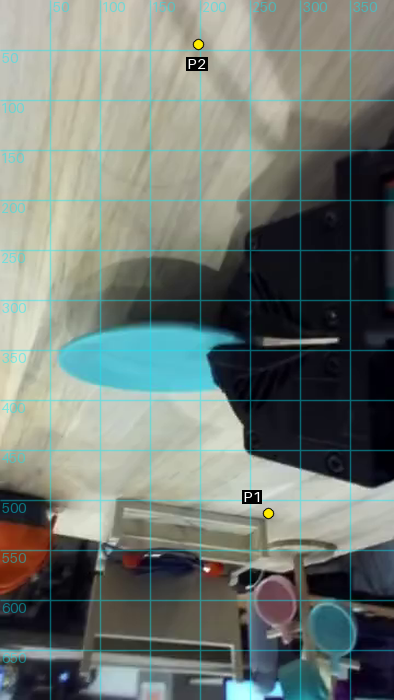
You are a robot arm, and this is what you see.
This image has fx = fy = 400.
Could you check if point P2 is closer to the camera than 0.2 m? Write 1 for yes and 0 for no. 1
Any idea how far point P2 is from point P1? 0.457 m
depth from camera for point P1 0.468 m
